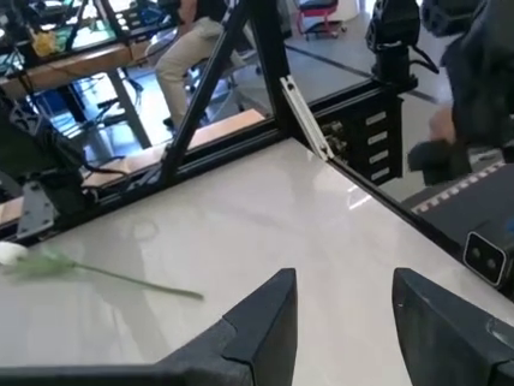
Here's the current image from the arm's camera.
Given the gripper's current pointing direction, how far ahead of the fingertips is the green stem?
30.8 centimeters
how much do we shift the wrist sideways to center the fingers on the green stem
19.7 centimeters to the left
